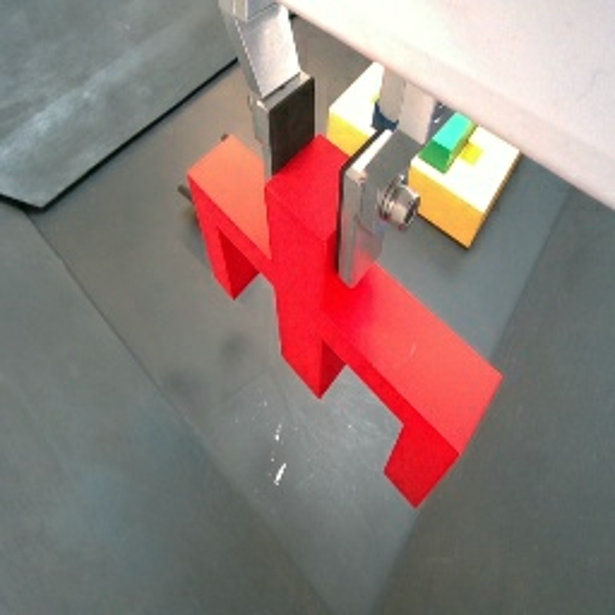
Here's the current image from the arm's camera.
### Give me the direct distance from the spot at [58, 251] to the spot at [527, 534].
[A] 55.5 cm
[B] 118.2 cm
A

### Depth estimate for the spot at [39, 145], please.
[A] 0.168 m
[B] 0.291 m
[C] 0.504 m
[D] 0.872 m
C

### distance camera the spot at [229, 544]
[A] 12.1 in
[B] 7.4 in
A

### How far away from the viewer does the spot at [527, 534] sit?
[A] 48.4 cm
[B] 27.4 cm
B

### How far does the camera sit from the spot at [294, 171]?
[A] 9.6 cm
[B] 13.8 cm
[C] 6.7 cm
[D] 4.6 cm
B

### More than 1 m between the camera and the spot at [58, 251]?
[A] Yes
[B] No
B

